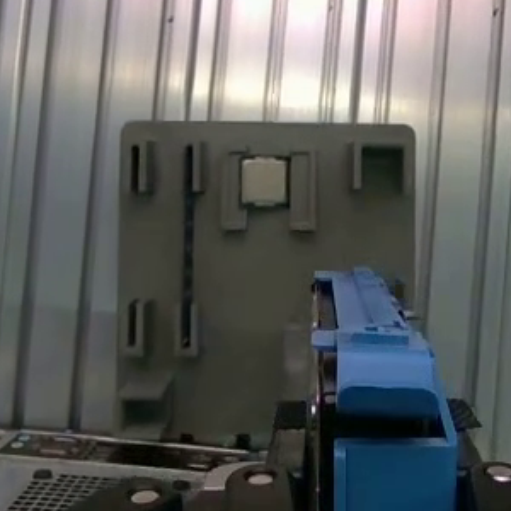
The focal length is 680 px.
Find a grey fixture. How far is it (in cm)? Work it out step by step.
Pixel: (268, 263)
Endpoints: (263, 445), (269, 123)
Size in pixels = sqrt((269 - 263)**2 + (445 - 123)**2) = 322 px
Real size ~ 22.5 cm
Depth = focal length * real size / size in pixels = 680 * 22.5 / 322 = 47.5 cm
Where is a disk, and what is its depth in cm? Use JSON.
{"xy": [373, 385], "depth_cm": 11.8}
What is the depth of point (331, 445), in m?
0.12
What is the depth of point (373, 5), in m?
0.49
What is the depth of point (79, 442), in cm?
44.7
